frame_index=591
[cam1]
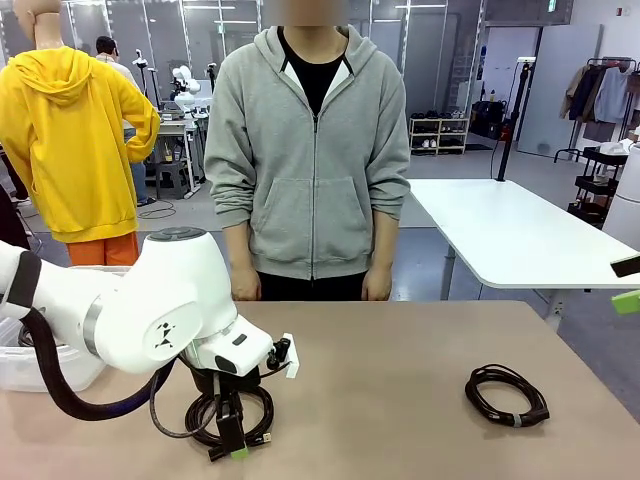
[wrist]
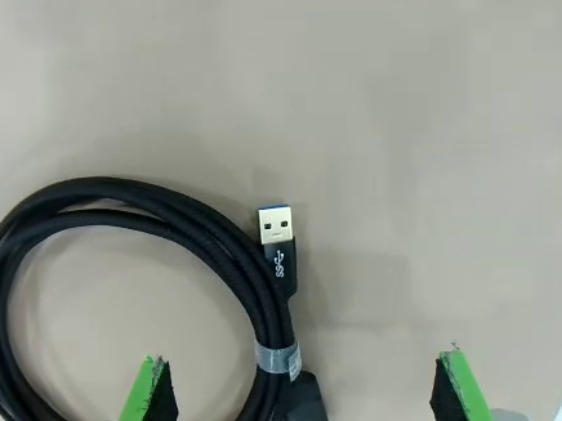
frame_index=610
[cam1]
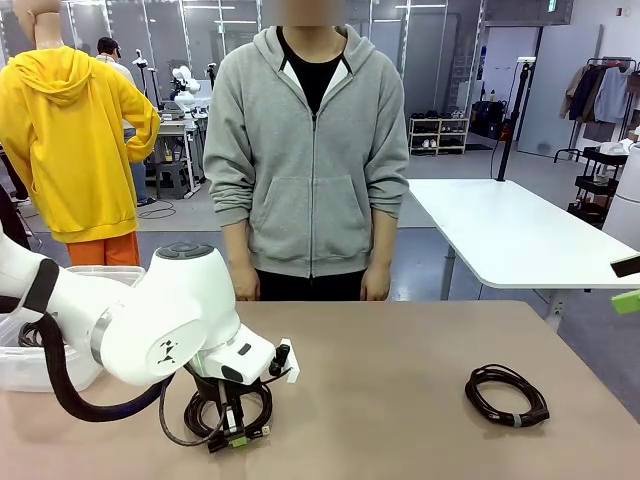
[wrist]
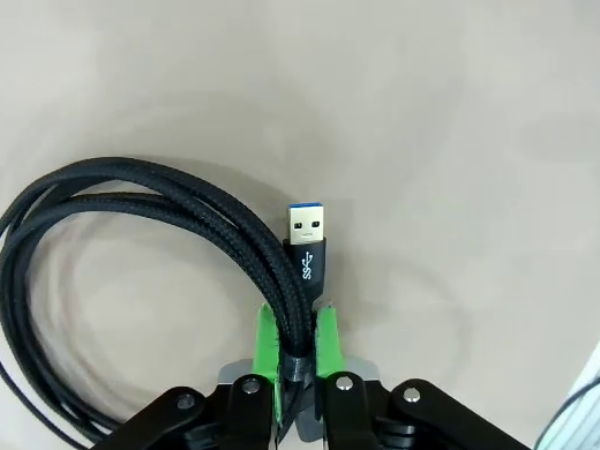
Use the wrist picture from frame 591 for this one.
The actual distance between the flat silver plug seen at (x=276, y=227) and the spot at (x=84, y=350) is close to 10.2 centimetres.
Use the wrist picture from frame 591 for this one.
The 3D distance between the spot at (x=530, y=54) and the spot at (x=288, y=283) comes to 12.9 centimetres.
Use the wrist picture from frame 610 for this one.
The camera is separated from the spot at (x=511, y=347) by 16.7 centimetres.
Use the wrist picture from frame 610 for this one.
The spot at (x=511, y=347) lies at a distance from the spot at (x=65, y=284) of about 20.1 centimetres.
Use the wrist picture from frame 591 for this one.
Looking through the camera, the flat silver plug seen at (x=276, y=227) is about 16.7 centimetres away.
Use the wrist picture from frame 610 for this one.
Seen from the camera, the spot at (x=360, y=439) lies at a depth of 8.5 centimetres.
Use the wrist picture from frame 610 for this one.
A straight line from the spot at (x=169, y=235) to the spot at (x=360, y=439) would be 10.4 centimetres long.
